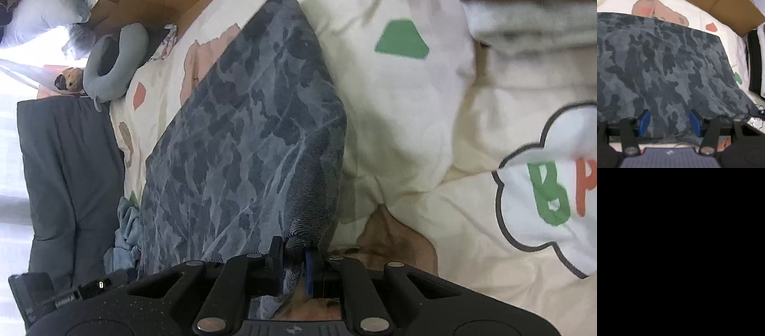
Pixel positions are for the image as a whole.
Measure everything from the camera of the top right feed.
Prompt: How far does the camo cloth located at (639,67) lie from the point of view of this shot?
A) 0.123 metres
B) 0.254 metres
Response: B) 0.254 metres

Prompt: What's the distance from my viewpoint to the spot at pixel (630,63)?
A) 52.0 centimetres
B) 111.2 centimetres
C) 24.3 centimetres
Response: C) 24.3 centimetres

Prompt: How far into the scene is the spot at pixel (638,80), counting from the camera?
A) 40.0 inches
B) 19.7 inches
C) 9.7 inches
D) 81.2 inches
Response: C) 9.7 inches

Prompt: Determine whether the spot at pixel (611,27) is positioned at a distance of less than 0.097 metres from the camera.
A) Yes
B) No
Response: B) No

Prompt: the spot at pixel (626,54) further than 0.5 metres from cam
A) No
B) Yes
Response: A) No

